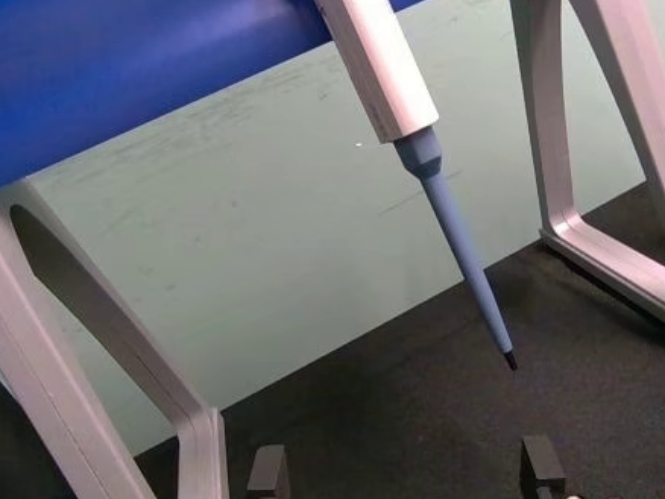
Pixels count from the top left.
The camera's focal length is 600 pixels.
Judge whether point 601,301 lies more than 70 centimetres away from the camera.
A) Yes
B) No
B
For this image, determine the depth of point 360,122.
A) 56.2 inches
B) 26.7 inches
B
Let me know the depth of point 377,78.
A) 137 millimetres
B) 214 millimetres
B
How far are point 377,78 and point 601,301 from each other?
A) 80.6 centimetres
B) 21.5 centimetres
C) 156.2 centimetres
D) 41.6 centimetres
B
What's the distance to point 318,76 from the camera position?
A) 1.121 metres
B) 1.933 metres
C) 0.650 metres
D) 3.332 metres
C
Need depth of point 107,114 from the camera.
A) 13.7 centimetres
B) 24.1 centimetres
B
